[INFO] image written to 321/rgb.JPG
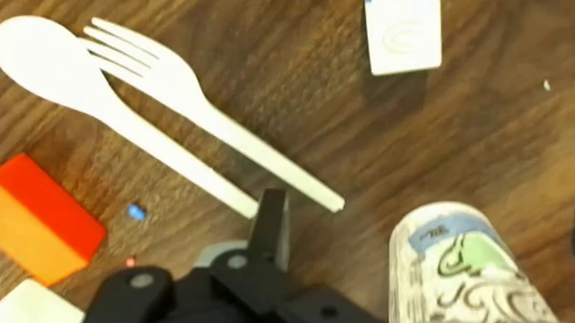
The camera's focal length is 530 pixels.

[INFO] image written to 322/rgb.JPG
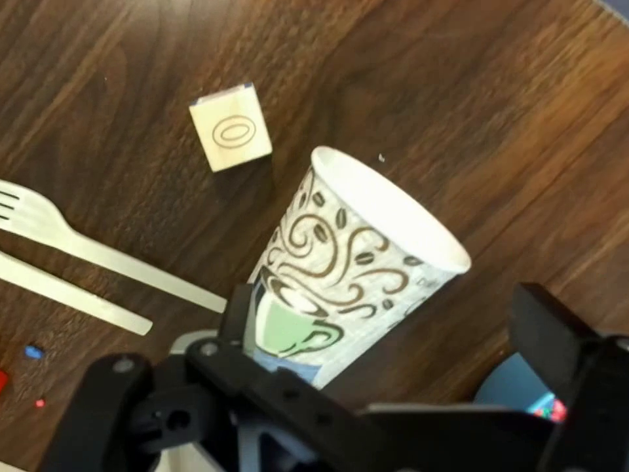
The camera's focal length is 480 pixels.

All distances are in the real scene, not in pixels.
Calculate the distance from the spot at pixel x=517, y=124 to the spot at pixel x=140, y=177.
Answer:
203 millimeters
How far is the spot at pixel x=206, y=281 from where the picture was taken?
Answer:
270 millimeters
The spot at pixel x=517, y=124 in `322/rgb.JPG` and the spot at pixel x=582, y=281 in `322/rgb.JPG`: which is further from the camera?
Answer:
the spot at pixel x=582, y=281 in `322/rgb.JPG`
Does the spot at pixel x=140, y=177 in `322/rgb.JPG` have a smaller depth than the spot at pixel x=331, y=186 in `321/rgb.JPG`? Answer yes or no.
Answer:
yes
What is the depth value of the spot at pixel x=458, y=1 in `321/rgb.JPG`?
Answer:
232 millimeters
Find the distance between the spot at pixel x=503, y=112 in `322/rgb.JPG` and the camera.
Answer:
264 millimeters
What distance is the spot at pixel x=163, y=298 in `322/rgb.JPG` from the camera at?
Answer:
269 millimeters
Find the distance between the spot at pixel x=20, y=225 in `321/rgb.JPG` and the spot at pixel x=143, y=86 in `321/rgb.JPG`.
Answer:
91 millimeters
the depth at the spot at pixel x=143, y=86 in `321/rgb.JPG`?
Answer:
258 millimeters
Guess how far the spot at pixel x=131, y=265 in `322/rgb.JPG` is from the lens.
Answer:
251 millimeters
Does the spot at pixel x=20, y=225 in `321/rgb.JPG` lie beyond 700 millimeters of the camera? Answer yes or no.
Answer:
no
